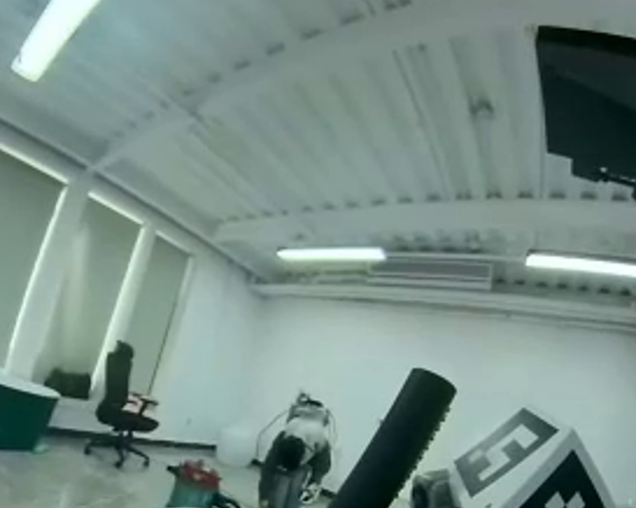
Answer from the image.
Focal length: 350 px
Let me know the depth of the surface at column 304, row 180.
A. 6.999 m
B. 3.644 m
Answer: B
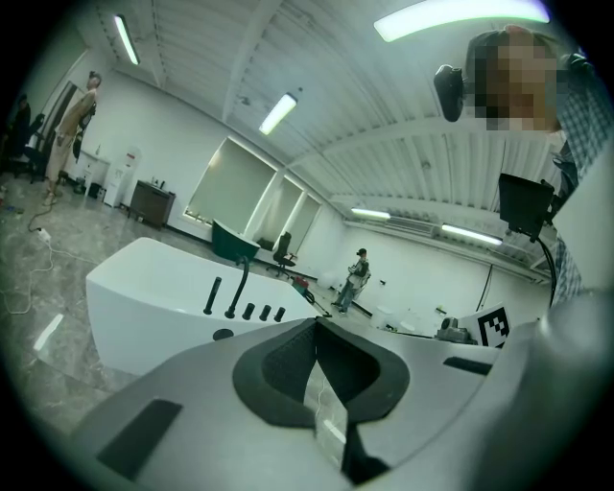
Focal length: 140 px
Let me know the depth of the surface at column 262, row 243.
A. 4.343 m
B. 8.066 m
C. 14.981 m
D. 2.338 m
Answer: A
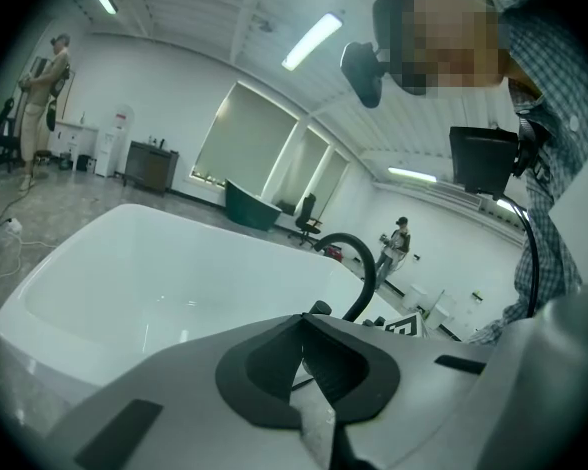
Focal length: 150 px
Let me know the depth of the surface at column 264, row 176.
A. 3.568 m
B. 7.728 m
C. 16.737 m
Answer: A
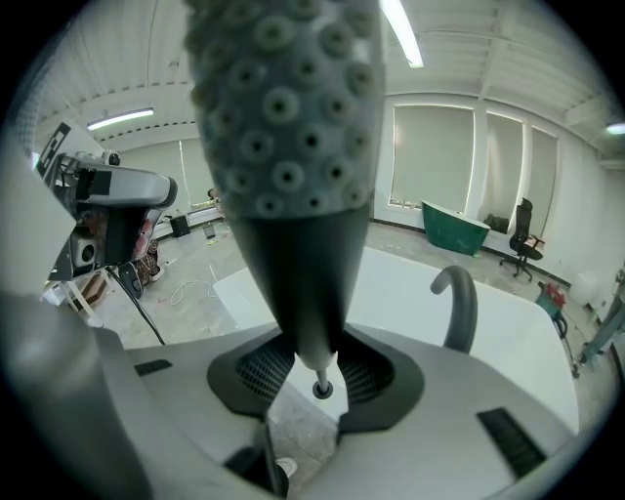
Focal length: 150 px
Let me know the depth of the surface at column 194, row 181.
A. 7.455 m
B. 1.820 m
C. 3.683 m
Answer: C
